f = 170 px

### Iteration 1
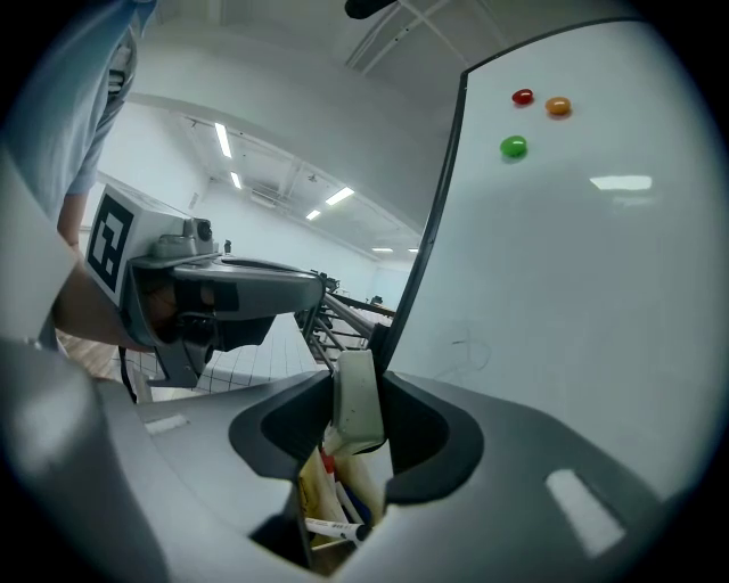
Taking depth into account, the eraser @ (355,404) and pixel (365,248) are 542.3 centimetres apart.
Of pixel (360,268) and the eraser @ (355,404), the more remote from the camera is pixel (360,268).
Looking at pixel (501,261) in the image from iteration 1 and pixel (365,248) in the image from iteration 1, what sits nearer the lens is pixel (501,261) in the image from iteration 1.
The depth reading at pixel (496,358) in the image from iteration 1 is 10.2 centimetres.

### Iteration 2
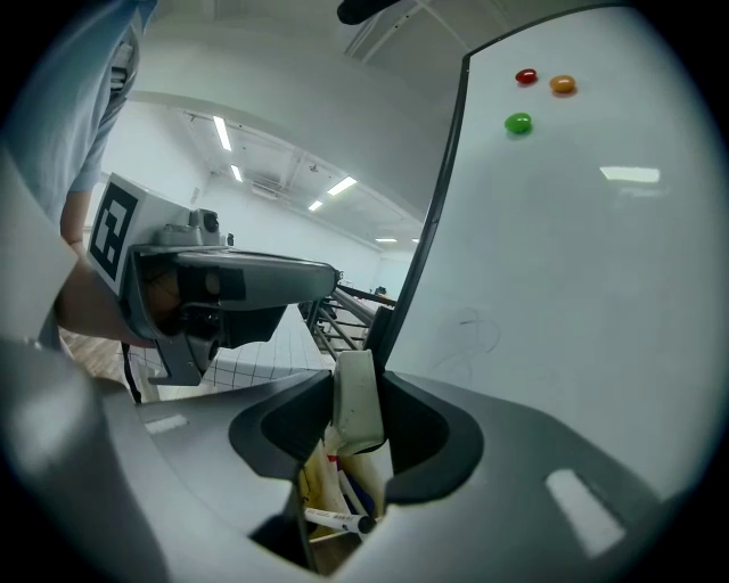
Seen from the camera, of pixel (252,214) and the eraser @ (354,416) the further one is pixel (252,214).

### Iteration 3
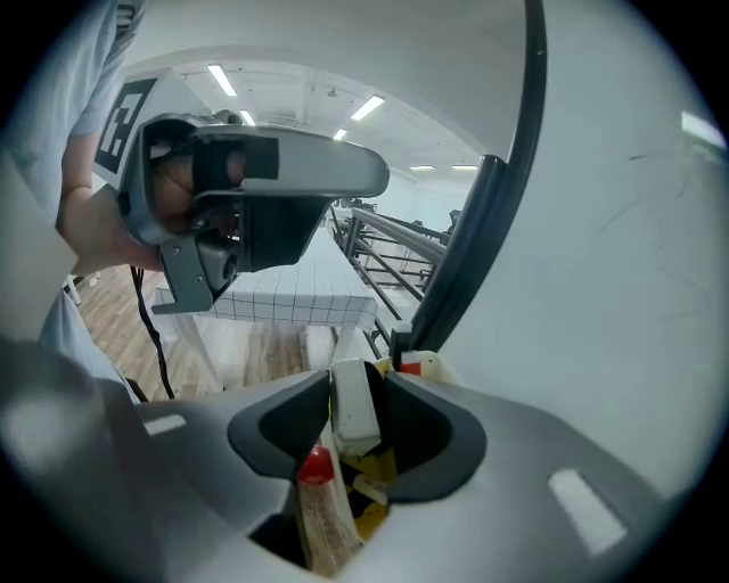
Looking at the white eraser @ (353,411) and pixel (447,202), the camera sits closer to the white eraser @ (353,411).
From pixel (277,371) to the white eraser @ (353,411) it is 124.4 centimetres.
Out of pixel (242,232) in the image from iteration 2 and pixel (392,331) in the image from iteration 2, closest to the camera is pixel (392,331) in the image from iteration 2.
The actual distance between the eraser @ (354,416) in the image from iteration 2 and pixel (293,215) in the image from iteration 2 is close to 560.5 centimetres.
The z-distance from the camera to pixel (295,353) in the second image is 71.2 centimetres.
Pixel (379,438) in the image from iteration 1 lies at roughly 7.6 centimetres from the camera.
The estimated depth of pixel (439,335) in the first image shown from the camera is 15.0 centimetres.
